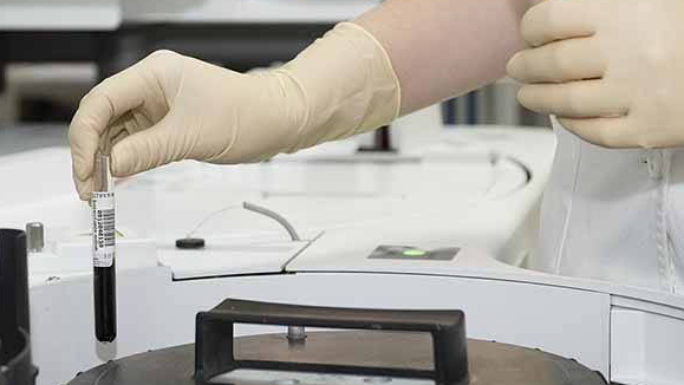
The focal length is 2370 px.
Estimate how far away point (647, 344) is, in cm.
132.8
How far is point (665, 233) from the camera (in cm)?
158.0
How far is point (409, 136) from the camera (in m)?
2.295
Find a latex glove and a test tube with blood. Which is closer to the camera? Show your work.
Latex glove: at (234, 105), depth ≈ 153.5 cm
Test tube with blood: at (103, 252), depth ≈ 129.3 cm
Depths: 129.3 < 153.5
Answer: test tube with blood
